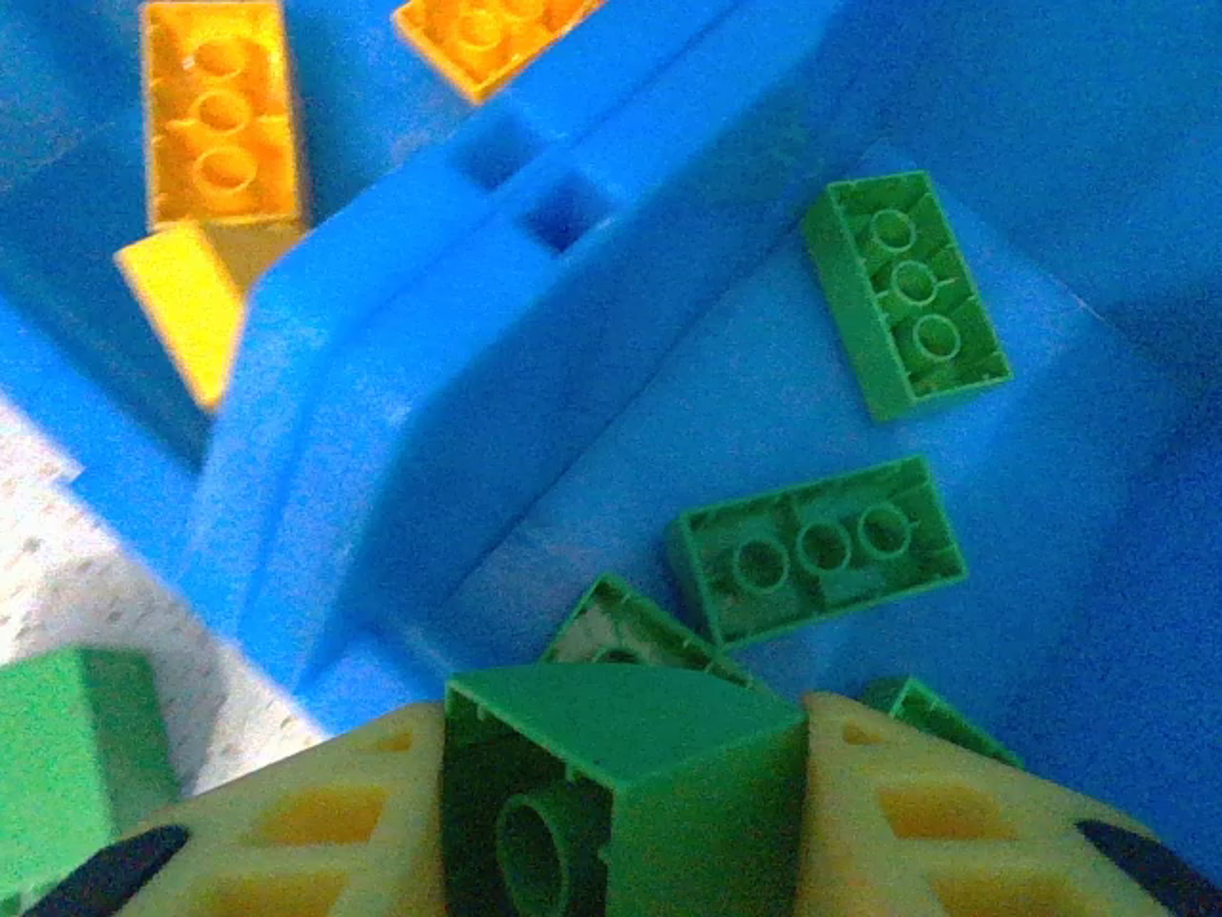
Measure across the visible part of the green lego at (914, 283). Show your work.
Physical size ≈ 3.6 cm
Edge pixels: (833, 315), (964, 264)
Size in pixels = √((964 - 833)² + (315 - 264)²) = 141 px
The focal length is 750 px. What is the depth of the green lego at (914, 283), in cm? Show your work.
Depth = focal length × physical size / size in pixels = 750 × 3.6 / 141 = 19.1 cm
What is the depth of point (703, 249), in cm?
13.3
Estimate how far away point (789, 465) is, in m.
0.20
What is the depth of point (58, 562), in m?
0.17
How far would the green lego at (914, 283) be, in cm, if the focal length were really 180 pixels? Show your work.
Depth = focal length × physical size / size in pixels = 180 × 3.6 / 141 = 4.6 cm
